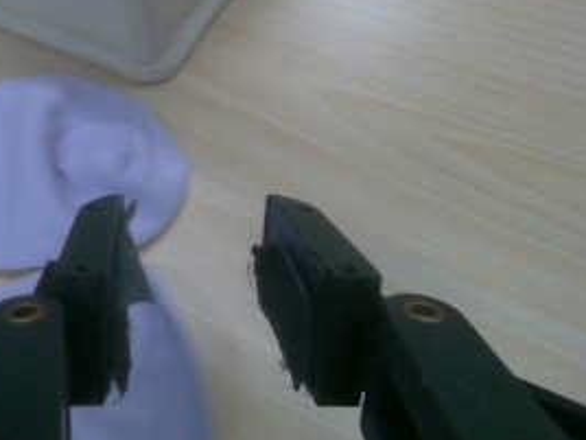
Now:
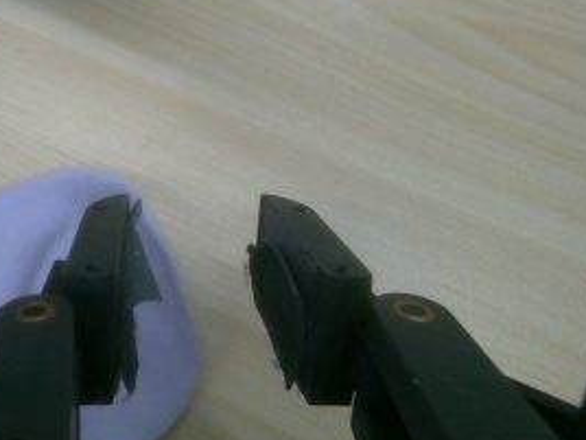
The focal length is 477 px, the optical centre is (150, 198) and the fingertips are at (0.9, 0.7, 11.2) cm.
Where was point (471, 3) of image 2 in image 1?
[450, 125]
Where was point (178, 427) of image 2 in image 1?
out of view
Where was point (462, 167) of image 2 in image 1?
[449, 266]
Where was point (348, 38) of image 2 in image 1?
[344, 152]
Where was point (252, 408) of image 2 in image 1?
out of view
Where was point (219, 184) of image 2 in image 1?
[230, 275]
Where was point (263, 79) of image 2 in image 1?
[270, 185]
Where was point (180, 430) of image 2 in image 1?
out of view
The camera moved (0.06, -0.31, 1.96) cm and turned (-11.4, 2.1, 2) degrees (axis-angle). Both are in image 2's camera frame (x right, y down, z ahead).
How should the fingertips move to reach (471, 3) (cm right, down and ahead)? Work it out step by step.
Match in image 1: (450, 125)
Lens distortion: small
With the camera's turn undone = (450, 125) rotated by (11.4, -2.1, -2) degrees = (437, 16)
Shift in x = 437 - 471 = -34 px
Pixels from centre = 437 - 150 = 287 px
Depth = (focal length × move right - pixels from centre × move ahead) / shift = (477 × 0.06 - 287 × 1.96) / (-34) = (28.62 - 562.52) / (-34) = -533.9 / (-34) = 15.7 cm
Right of the camera ≈ 10.7 cm
Down from the camera ≈ -6.5 cm
Offset = (right, down, depth) - fingertips = (10.7, -6.5, 15.7) - (0.9, 0.7, 11.2) = (9.8, -7.2, 4.5) cm
Between the fingers? no
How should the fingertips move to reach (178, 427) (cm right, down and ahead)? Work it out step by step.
Match in image 1: out of view, so can't triangulate
Estimated depth ≈ 12.3 cm
Right of the camera = (x - centre x) × depth / focal length = (178 - 150) × 12.3 / 477 = 0.7 cm
Down from the camera = (y - centre y) × depth / focal length = (427 - 198) × 12.3 / 477 = 5.9 cm
Offset = (right, down, depth) - fingertips = (0.7, 5.9, 12.3) - (0.9, 0.7, 11.2) = (-0.2, 5.2, 1.1) cm
Between the fingers? no
